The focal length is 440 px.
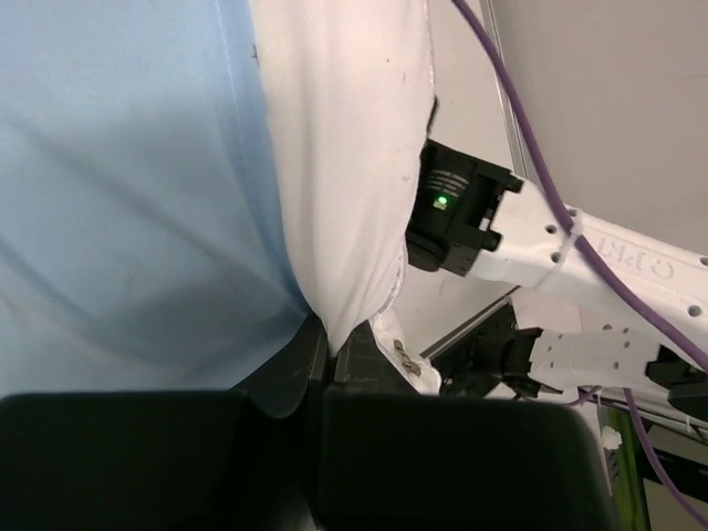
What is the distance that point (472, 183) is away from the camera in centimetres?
30.4

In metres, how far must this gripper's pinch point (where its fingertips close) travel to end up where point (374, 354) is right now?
0.051

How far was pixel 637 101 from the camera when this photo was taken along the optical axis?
0.627m

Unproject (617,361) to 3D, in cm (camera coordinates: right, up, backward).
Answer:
(25.4, -8.8, -41.4)

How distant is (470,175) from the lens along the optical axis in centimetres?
30.5

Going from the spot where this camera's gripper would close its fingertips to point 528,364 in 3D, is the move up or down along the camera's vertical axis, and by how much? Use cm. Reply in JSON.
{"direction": "down", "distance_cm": 10.7}

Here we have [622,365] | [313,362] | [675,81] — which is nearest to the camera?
[313,362]

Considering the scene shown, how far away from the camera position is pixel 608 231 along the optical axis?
286 millimetres

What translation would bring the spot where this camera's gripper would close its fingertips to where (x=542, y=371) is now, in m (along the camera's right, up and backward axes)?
(0.239, -0.109, -0.384)

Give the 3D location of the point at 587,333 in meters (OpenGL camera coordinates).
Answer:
(0.256, -0.070, -0.472)

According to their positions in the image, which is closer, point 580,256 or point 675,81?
point 580,256

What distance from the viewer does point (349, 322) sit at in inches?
4.89

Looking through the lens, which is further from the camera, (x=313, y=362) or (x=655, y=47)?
(x=655, y=47)

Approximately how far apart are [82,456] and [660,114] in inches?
30.52

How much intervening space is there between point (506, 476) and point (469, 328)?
0.670 m

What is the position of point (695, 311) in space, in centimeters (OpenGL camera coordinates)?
(21.4, -2.6, -26.9)

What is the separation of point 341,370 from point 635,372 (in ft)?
1.308

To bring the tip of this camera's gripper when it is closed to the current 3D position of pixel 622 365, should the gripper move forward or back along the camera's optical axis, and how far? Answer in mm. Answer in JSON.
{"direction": "forward", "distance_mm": 256}

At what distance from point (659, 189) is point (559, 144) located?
0.562 feet

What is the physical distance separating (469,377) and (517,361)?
0.322ft

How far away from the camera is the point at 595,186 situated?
72.4 centimetres

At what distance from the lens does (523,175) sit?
29.76 inches

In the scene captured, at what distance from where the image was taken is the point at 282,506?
6.5cm

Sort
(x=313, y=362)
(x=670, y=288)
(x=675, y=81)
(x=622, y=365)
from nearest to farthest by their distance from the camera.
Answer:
(x=313, y=362), (x=670, y=288), (x=622, y=365), (x=675, y=81)

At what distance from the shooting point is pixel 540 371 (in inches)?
21.15

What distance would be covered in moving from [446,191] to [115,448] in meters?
0.291

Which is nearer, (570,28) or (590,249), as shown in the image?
(590,249)
